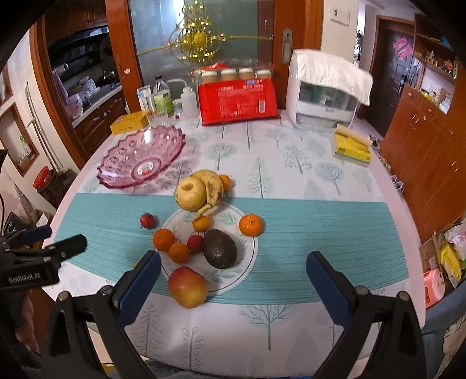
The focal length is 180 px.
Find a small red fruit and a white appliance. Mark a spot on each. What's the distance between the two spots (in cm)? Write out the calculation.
Small red fruit: at (195, 243), depth ≈ 31.0 cm
White appliance: at (323, 93), depth ≈ 46.4 cm
Gap across the image ≈ 57.2 cm
Depth gap = 46.4 - 31.0 = 15.4 cm
Total distance = √(gap across the image² + depth gap²) = √(57.2² + 15.4²) = 59.2 cm
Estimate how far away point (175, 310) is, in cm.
25.8
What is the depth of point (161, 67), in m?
0.588
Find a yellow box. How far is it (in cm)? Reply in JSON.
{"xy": [130, 122], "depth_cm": 61.2}
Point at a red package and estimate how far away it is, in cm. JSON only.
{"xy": [237, 99], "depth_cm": 54.7}
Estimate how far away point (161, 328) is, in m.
0.234
